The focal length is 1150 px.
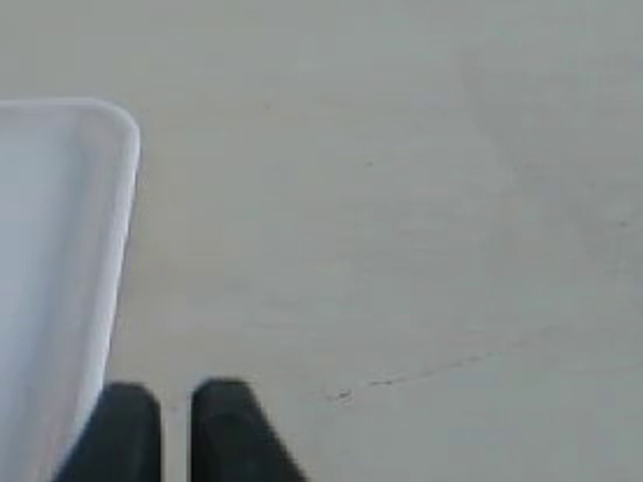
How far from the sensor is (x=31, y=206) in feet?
1.409

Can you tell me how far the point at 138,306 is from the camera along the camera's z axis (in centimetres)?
39.1

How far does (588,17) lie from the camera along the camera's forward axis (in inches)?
21.09

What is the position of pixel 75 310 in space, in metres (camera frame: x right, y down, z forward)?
(-0.083, 0.024, 0.386)

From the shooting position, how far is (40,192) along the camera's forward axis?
43.6 cm

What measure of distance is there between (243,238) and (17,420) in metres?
0.110

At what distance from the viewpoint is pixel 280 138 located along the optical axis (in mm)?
467

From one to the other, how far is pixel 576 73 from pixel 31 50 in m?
0.244

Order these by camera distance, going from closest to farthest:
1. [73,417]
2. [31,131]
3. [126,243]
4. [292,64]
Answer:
[73,417]
[126,243]
[31,131]
[292,64]

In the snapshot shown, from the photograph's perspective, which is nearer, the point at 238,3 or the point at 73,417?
the point at 73,417

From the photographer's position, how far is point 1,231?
16.46 inches

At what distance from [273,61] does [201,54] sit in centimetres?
3.4

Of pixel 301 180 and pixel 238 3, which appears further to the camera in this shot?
pixel 238 3

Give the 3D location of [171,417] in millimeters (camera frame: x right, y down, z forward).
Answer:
(-14, 16, 106)

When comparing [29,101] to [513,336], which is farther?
[29,101]

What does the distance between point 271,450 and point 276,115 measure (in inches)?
15.22

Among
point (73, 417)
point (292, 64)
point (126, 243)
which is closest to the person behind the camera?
point (73, 417)

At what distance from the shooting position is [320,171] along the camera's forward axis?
17.66 inches

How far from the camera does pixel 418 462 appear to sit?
0.342 meters

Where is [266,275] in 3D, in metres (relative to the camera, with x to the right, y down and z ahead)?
(-0.019, 0.012, 0.403)

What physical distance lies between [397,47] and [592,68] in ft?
0.272

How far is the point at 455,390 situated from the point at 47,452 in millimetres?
125

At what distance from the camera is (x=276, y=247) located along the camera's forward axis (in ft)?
1.358
